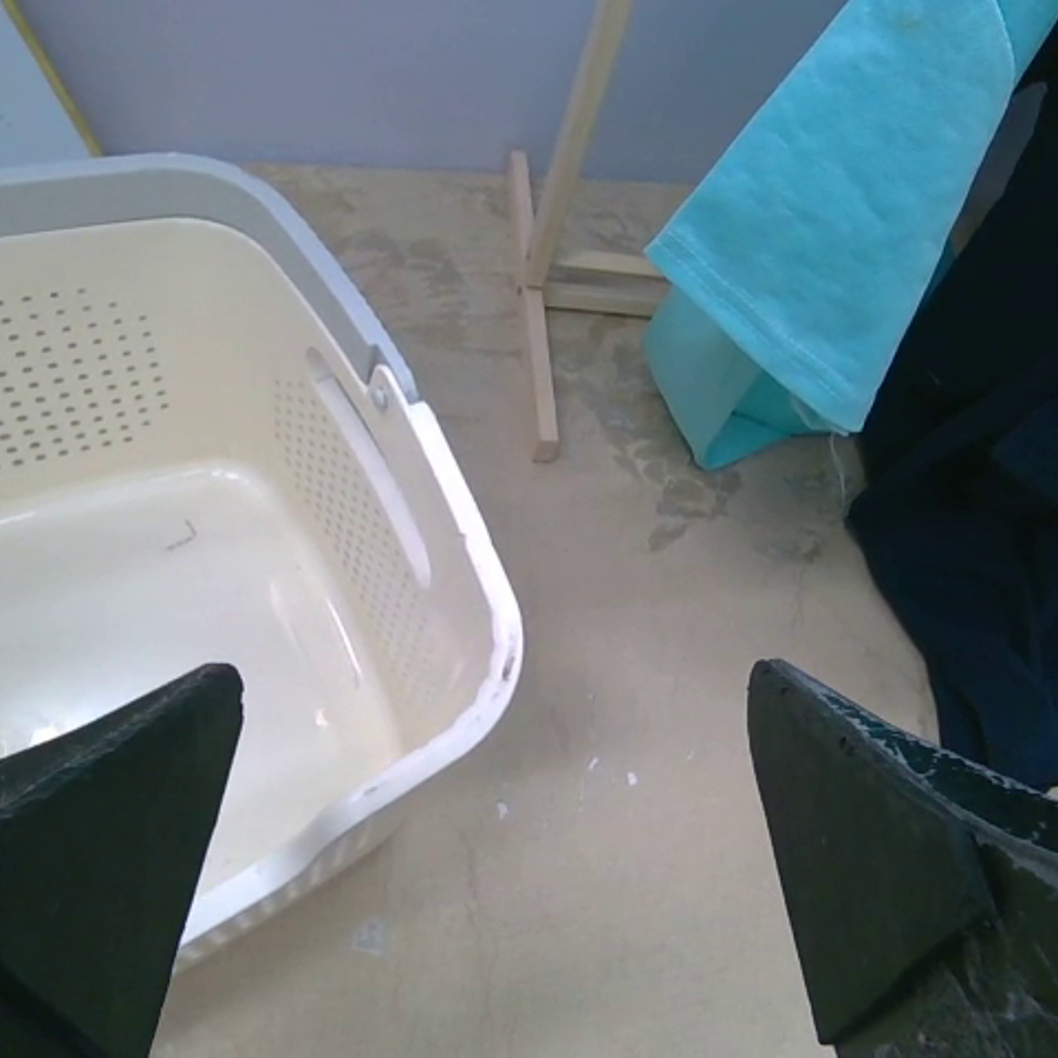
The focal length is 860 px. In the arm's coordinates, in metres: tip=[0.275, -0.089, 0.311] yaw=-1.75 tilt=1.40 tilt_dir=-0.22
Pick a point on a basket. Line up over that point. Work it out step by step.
Basket: pixel (47, 397)
Going straight down, the gripper lands at: (381, 928)
Gap right in the image ≈ -0.177 m
Gap up in the image ≈ 0.208 m
Image right, in the arm's axes = (cos(yaw), sin(yaw)) = (cos(-1.75), sin(-1.75)) = (-0.178, -0.984)
Image up, in the arm's axes = (-sin(yaw), cos(yaw)) = (0.984, -0.178)
Move = gap right × image right + gap up × image up = -0.177 × (-0.178, -0.984) + 0.208 × (0.984, -0.178) = (0.236, 0.137) m
New position = tip + move = (0.275, -0.089) + (0.236, 0.137) = (0.511, 0.048) m
Distance to move = √(0.236² + 0.137²) = 0.273 m
Already lined up (within 0.02 m)? 0.273 ≥ 0.02, so no
